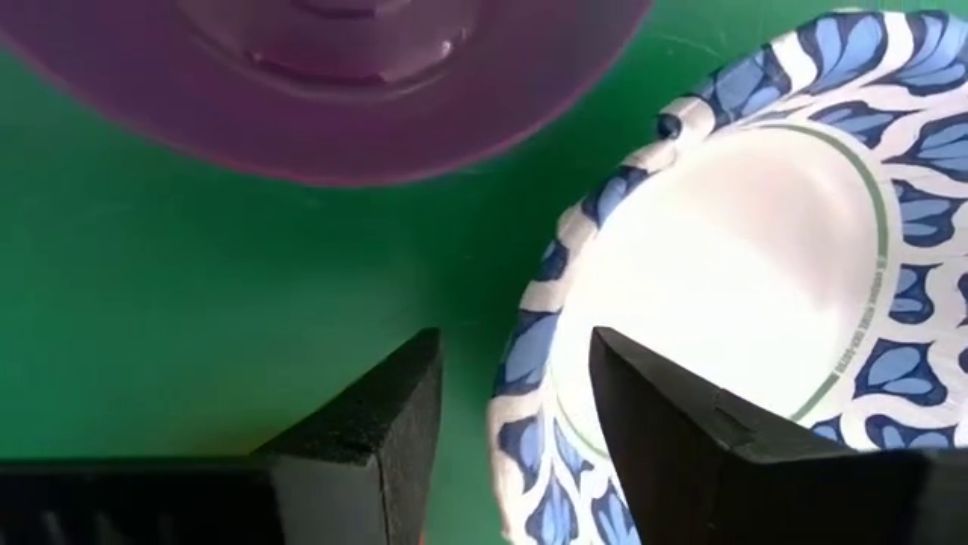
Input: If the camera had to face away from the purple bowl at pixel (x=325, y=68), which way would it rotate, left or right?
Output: right
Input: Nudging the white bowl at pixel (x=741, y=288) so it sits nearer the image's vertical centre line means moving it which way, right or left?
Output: left
